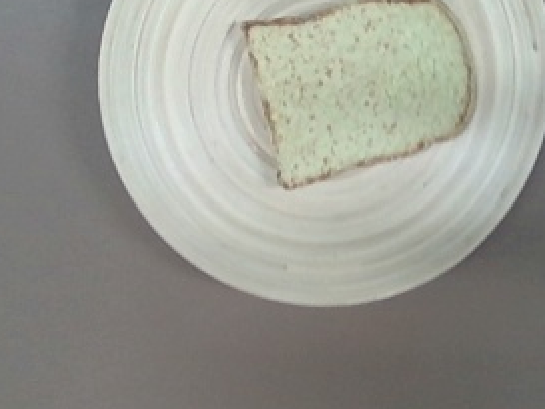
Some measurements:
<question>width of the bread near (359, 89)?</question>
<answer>approximately 142 millimetres</answer>
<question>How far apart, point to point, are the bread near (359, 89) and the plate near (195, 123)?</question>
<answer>approximately 116 millimetres</answer>
